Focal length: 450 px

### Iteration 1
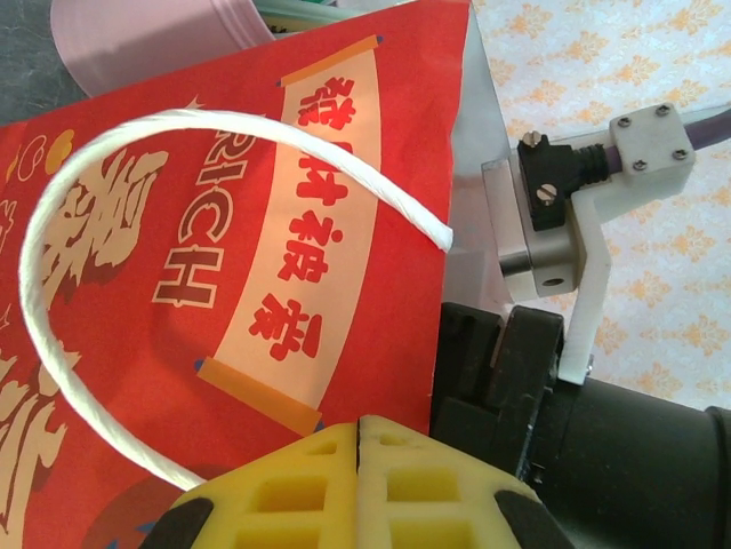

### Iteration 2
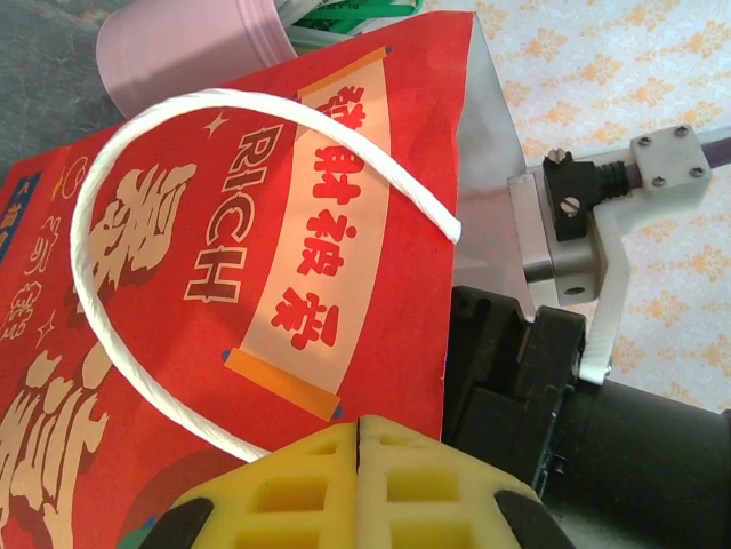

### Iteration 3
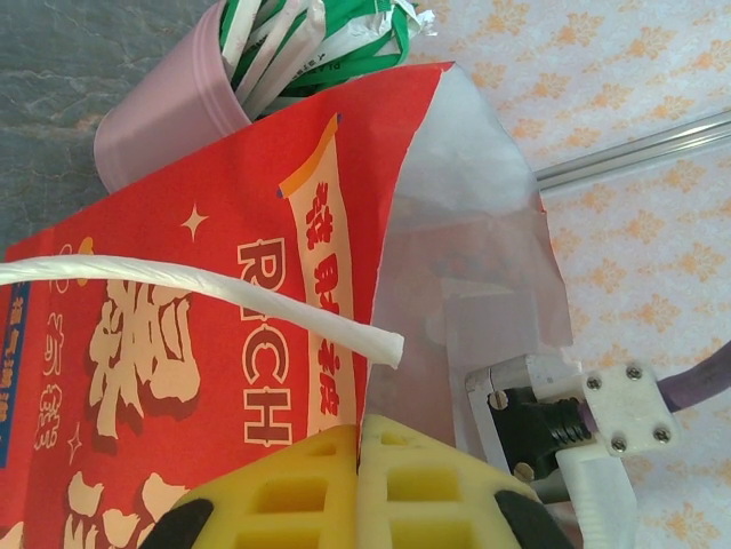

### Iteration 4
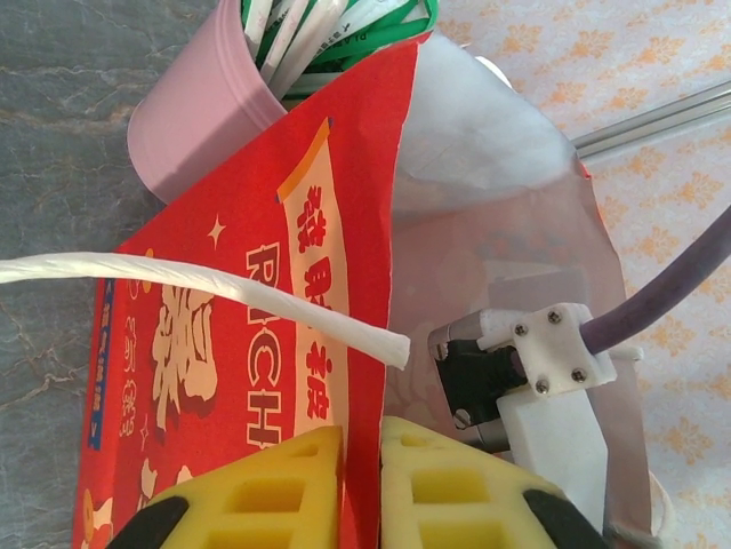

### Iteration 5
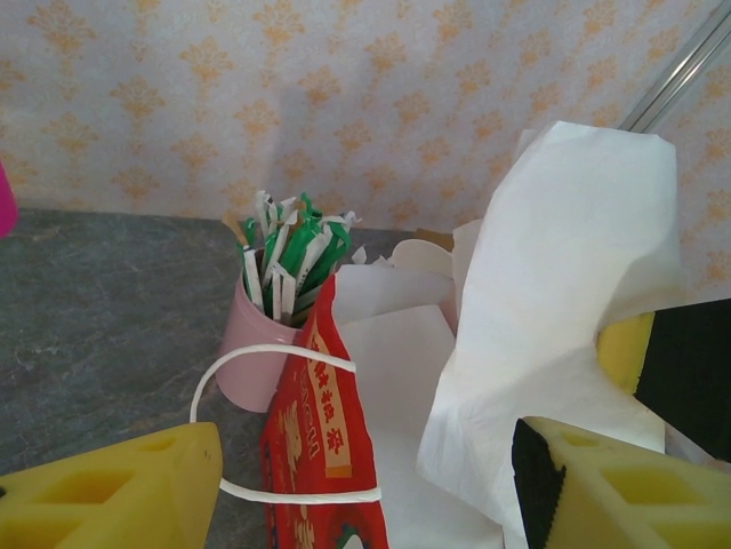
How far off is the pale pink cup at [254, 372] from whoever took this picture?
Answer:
440 mm
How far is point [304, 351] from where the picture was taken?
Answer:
256 mm
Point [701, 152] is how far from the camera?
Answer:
699 mm
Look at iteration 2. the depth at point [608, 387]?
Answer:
116 mm
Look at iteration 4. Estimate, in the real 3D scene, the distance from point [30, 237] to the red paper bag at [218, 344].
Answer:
196 mm
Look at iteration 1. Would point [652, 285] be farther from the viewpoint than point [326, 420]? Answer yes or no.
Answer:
yes
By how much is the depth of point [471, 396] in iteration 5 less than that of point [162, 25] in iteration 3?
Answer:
145 mm
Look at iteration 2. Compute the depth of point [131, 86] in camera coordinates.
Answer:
303 mm
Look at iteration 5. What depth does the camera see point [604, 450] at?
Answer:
74 mm
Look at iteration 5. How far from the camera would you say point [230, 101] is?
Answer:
568 mm
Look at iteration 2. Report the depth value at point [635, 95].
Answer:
675 mm
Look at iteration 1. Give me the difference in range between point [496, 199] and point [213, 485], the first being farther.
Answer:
74 mm
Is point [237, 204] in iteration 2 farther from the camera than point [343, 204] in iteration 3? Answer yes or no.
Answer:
yes
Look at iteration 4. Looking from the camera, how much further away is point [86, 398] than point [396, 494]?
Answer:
208 mm
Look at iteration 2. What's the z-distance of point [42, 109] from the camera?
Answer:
278 mm
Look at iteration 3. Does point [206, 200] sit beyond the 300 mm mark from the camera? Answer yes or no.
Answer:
no
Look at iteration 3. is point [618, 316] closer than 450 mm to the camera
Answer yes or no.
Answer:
no
